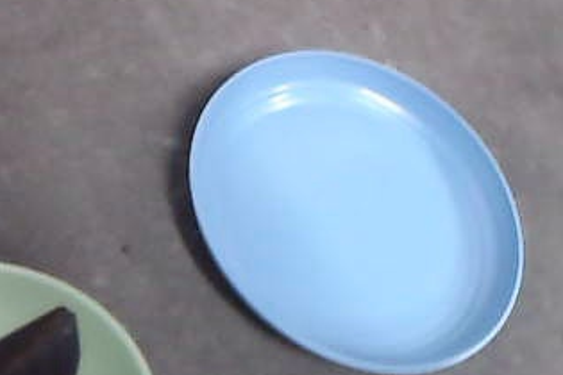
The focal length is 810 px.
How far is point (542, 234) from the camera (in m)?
0.527
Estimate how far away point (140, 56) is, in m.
0.458
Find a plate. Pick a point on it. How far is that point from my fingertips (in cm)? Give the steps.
Where the fingertips would meet: pixel (388, 326), depth ≈ 12.3 cm
Plate: pixel (358, 215), depth ≈ 45.9 cm
Ahead = object depth − fingertip depth = 45.9 − 12.3 = 33.6 cm
Right of the fingertips ≈ -1.4 cm
Down from the fingertips ≈ 1.8 cm
Distance = √(ahead² + right² + down²) = √(33.6² + (-1.4)² + 1.8²) = 33.7 cm
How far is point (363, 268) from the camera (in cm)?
44.0
